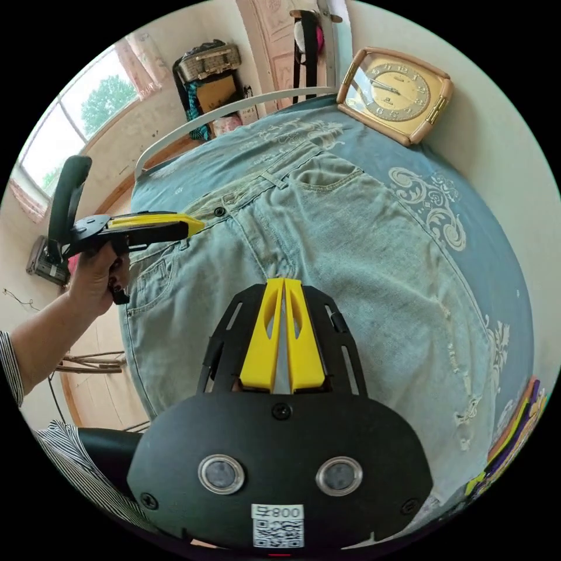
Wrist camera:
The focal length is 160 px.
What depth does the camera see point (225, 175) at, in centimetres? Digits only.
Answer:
32.5
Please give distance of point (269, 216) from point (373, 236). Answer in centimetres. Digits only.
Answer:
16.9
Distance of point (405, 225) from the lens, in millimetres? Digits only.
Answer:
226
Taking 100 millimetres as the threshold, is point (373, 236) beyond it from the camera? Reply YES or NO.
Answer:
YES
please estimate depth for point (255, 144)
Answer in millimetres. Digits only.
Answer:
360
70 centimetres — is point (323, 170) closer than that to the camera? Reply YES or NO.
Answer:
YES
